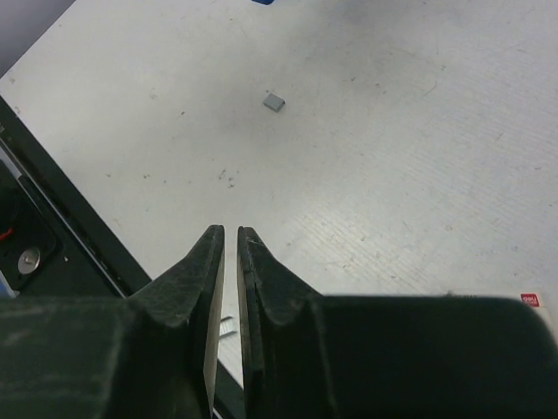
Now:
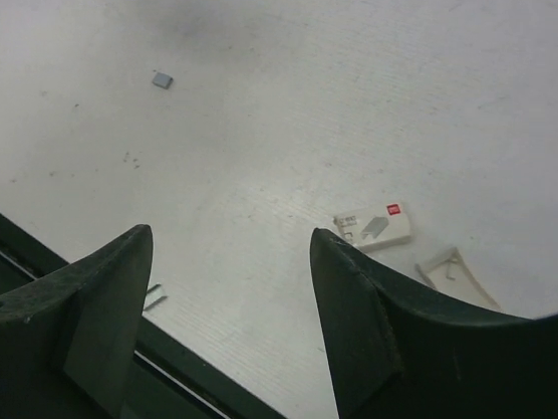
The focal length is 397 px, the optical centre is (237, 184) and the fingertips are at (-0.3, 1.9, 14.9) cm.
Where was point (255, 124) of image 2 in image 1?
[368, 165]
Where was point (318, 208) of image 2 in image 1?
[428, 275]
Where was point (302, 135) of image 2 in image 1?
[421, 188]
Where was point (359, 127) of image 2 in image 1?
[494, 191]
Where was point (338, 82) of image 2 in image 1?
[475, 137]
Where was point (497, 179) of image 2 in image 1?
out of view
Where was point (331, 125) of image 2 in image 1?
[459, 183]
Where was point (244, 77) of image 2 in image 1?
[363, 113]
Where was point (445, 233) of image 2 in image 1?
out of view
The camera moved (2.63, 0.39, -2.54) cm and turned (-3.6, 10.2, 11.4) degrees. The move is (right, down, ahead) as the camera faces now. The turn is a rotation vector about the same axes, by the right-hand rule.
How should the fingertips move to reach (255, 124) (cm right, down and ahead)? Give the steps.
Same point in image 1: (368, 165)
Lens distortion: small
With the camera's turn undone = (368, 165) rotated by (3.6, -10.2, -11.4) degrees = (286, 123)
Shift in x = 286 - 255 = 31 px
Pixels from centre = 286 - 237 = 49 px
Depth = (focal length * move right - pixels from centre * move ahead) / shift = (397 * 2.63 - 49 * (-2.54)) / 31 = (1044.11 - (-124.46)) / 31 = 1168.57 / 31 = 37.7 cm
Right of the camera = (x - centre x) * depth / focal length = (255 - 237) * 37.7 / 397 = 1.7 cm
Down from the camera = (y - centre y) * depth / focal length = (124 - 184) * 37.7 / 397 = -5.7 cm
Offset = (right, down, depth) - fingertips = (1.7, -5.7, 37.7) - (-0.3, 1.9, 14.9) = (2.0, -7.6, 22.8) cm
Between the fingers? no
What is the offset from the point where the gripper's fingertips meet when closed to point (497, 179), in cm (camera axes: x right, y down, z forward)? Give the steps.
Same point in image 1: out of view, so can't triangulate
Depth by eye ~ 30.1 cm
Right of the camera ~ 20.0 cm
Down from the camera ~ -0.4 cm
Offset = (right, down, depth) - fingertips = (20.0, -0.4, 30.1) - (-0.3, 1.9, 14.9) = (20.3, -2.3, 15.2) cm
Between the fingers? no
